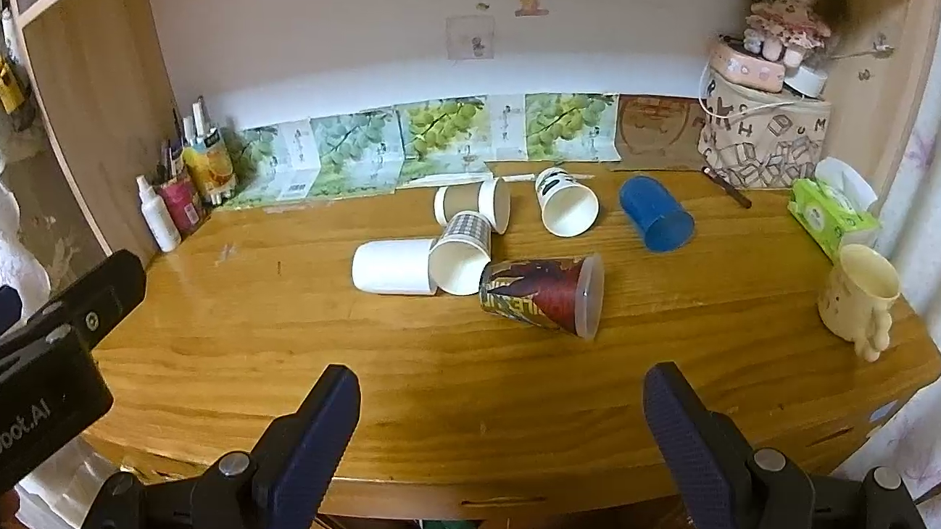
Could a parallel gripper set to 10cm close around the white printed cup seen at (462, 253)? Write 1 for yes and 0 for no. 1
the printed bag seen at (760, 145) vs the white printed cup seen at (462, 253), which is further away The printed bag.
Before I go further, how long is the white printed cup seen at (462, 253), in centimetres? About 9.8cm.
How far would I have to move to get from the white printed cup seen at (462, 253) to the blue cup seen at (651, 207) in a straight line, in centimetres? About 23.6cm.
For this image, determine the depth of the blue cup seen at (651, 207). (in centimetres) About 52.5cm.
